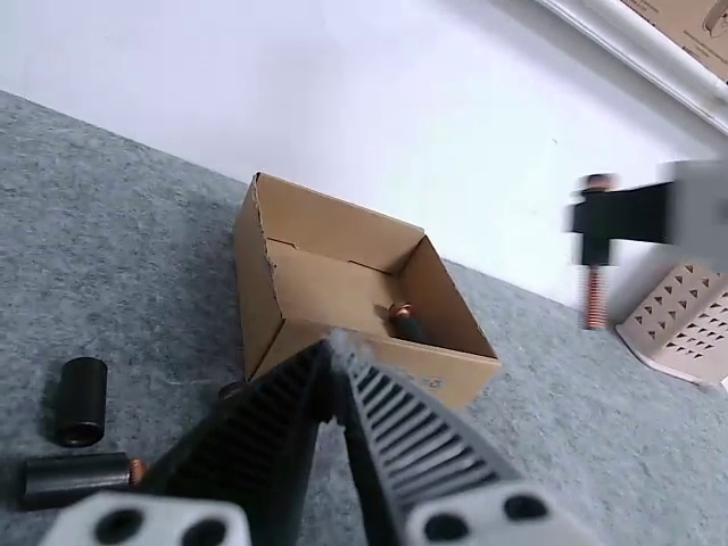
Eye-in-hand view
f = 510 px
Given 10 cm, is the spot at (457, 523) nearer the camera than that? Yes
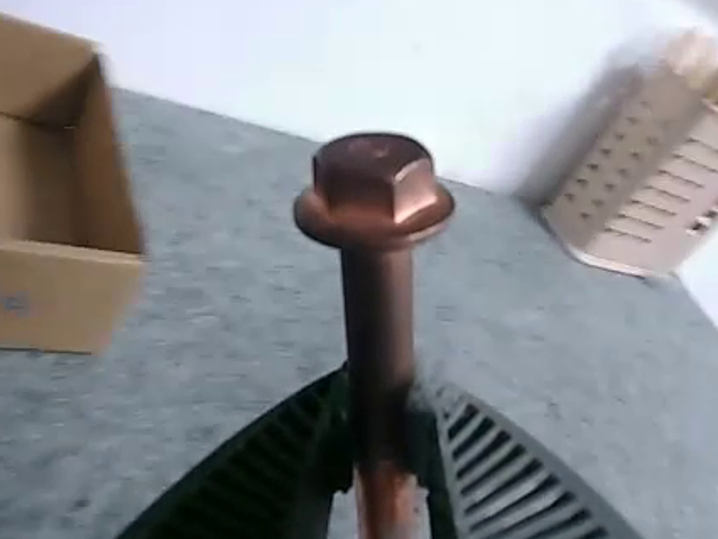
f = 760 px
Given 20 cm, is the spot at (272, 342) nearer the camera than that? No
